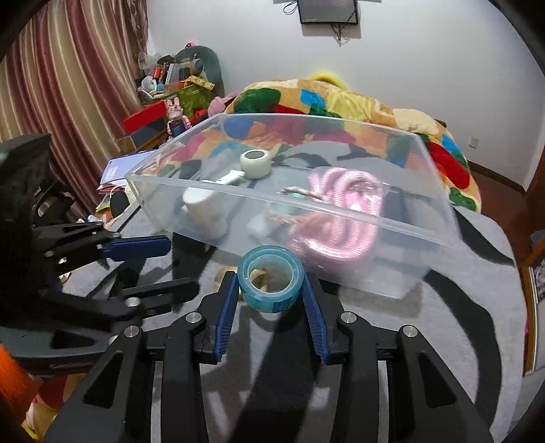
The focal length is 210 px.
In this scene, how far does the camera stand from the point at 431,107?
101.4 centimetres

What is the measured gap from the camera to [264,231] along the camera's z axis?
13.8 centimetres

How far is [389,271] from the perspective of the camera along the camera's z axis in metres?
0.12

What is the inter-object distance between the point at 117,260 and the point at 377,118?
776 mm

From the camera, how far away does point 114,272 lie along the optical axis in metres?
0.18

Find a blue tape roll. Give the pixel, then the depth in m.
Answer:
(270, 279), 0.133 m

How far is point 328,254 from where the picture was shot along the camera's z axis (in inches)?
5.03

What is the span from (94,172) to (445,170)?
2051 millimetres

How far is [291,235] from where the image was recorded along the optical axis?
12.9 centimetres

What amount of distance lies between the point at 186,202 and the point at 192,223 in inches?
1.04

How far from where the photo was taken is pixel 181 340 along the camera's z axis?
63 mm

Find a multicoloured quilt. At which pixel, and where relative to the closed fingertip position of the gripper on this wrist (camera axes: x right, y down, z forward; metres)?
[340, 102], offset (0.260, -0.478, 0.500)

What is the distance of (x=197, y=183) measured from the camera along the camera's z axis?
0.429 ft

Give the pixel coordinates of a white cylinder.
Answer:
(204, 211)

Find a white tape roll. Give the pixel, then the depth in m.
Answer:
[256,164], 0.240 m

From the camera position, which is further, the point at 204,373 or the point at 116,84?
the point at 116,84

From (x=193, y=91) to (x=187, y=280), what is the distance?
1.71m

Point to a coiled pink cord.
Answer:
(339, 250)

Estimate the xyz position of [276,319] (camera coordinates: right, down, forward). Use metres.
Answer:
(0.006, 0.064, 0.134)

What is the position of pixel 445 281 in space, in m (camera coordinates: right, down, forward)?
(0.151, 0.047, 0.127)

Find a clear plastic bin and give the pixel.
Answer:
[402,239]

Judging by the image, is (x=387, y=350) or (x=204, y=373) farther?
(x=204, y=373)
